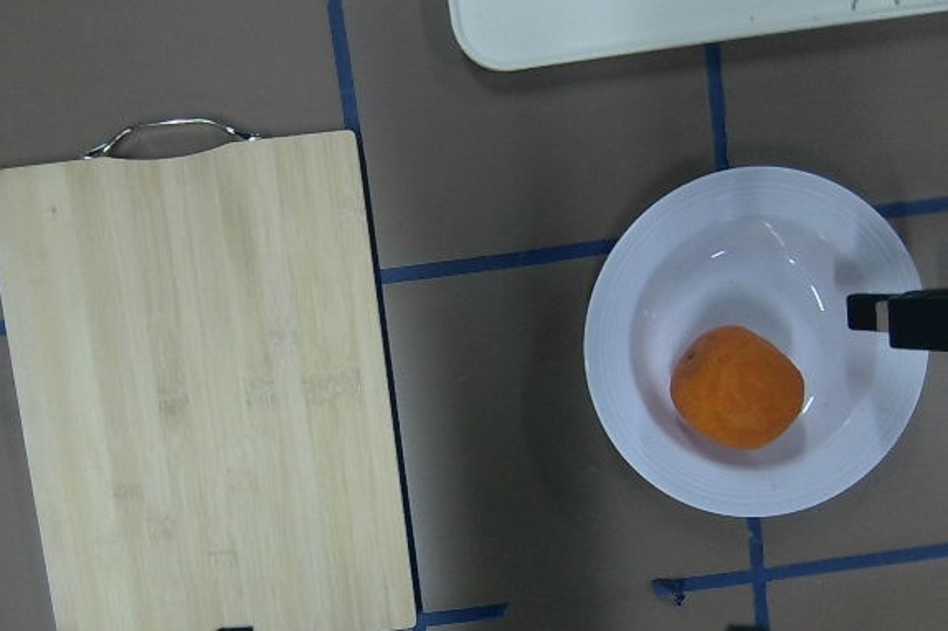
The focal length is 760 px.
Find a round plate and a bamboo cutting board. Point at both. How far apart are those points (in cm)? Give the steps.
Round plate: pixel (758, 248), depth ≈ 50.4 cm
Bamboo cutting board: pixel (190, 294), depth ≈ 50.1 cm
Gap in the image plane ≈ 37.5 cm
Depth gap = 50.4 - 50.1 = 0.3 cm
Total distance = √(gap in the image plane² + depth gap²) = √(37.5² + 0.3²) = 37.5 cm
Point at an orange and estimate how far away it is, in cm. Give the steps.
Pixel: (737, 389)
Edge pixels: (684, 354), (790, 424)
Size in the image = √((790 - 684)² + (424 - 354)²) = 127 px
Real size ≈ 7.6 cm
Distance = focal length · real size / size in the image = 760 · 7.6 / 127 = 45.5 cm
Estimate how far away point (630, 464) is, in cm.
52.9
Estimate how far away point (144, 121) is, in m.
0.495
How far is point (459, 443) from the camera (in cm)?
52.3
